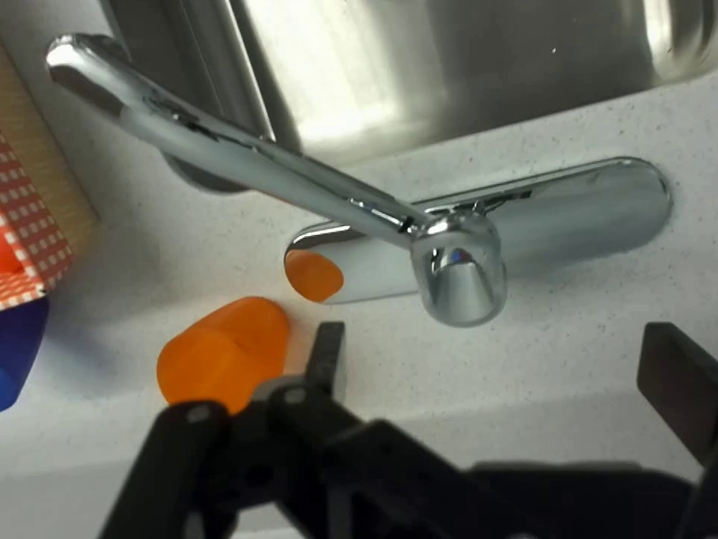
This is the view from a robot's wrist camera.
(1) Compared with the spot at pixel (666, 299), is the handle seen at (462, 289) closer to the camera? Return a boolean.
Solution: true
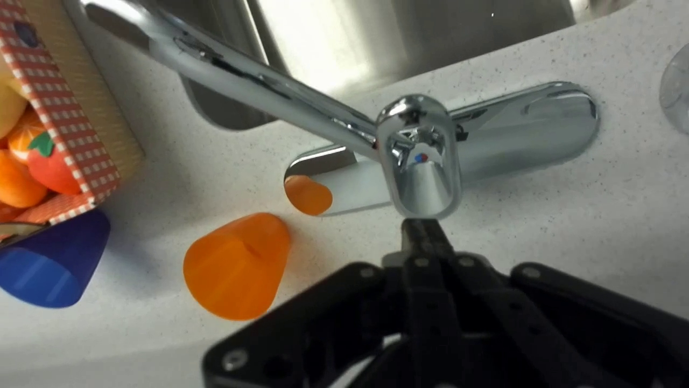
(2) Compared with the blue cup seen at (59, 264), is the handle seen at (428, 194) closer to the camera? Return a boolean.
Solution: true
